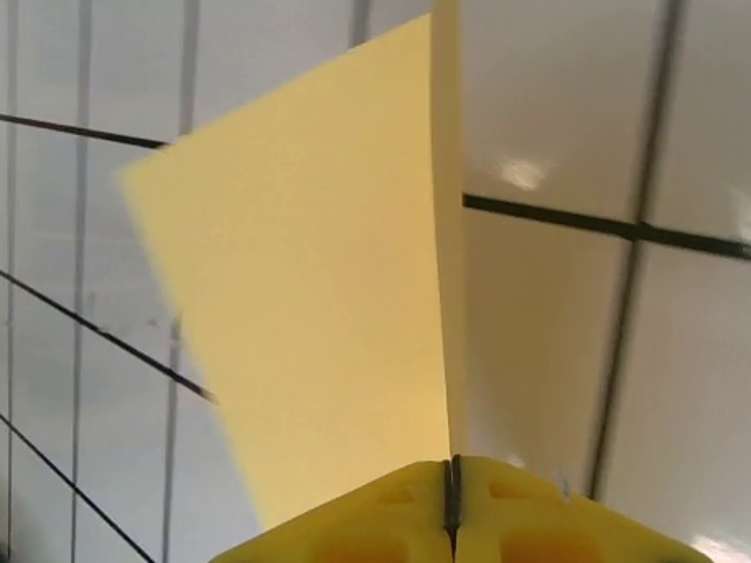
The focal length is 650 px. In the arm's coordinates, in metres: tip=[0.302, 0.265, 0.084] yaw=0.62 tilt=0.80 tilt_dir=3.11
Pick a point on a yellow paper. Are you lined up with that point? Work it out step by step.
Yellow paper: pixel (298, 221)
Where the gripper would land if lowered straight down: (657, 396)
Error right in the image ≈ -0.045 m
Error up in the image ≈ 0.042 m
Image right, in the arm's axes = (cos(yaw), sin(yaw)) = (cos(0.62), sin(0.62)) = (0.814, 0.581)
Image up, in the arm's axes = (-sin(yaw), cos(yaw)) = (-0.581, 0.814)
Move = error right × image right + error up × image up = -0.045 × (0.814, 0.581) + 0.042 × (-0.581, 0.814) = (-0.061, 0.008) m
New position = tip + move = (0.302, 0.265) + (-0.061, 0.008) = (0.241, 0.273) m
Distance to move = √((-0.061)² + 0.008²) = 0.062 m
Lined up (within 0.02 m)? 0.062 ≥ 0.02, so no
